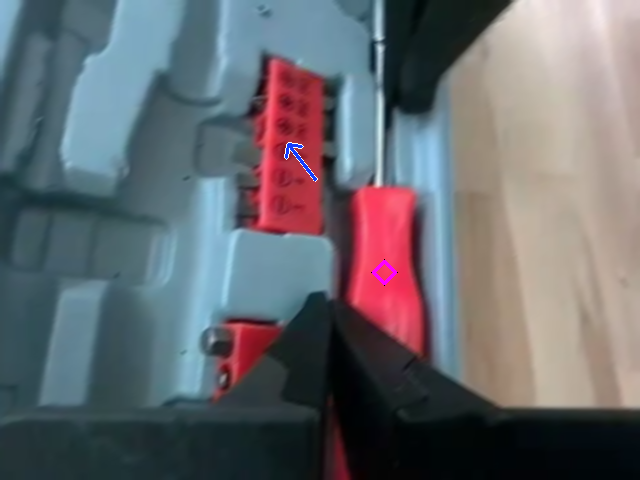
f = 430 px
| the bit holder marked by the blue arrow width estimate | 0.018 m |
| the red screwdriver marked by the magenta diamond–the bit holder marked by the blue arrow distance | 0.042 m |
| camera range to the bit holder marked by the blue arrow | 0.115 m |
